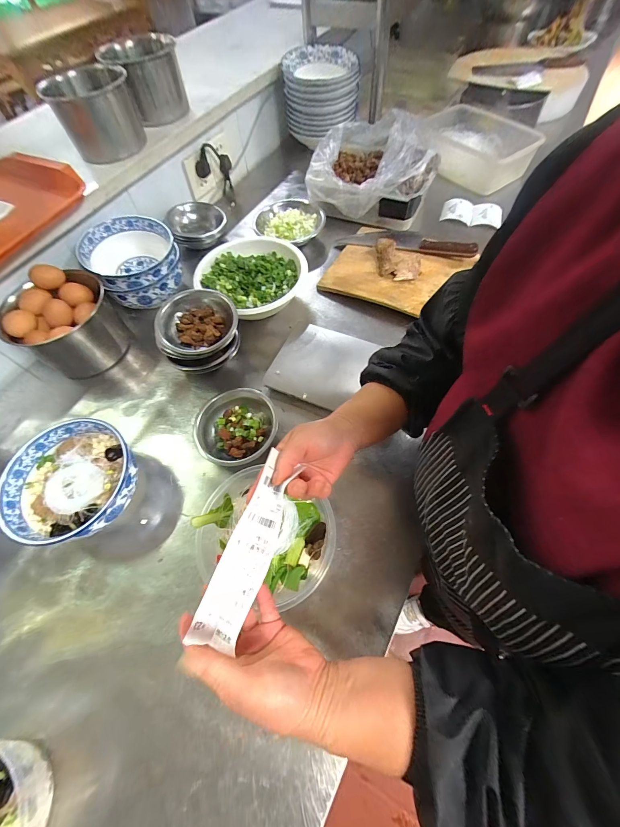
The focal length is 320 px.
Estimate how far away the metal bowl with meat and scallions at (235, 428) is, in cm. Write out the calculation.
Edges: (192, 428), (278, 428)
True span ≈ 13.8 cm
Span in the image = 278 - 192 = 86 px
Distance = focal length · true span / span in the image = 320 · 13.8 / 86 = 51.3 cm
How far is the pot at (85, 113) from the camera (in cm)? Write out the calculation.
Edges: (76, 67), (109, 164)
True span ≈ 20.7 cm
Span in the image = √((109 - 76)² + (164 - 67)²) = 102 px
Distance = focal length · true span / span in the image = 320 · 20.7 / 102 = 64.9 cm
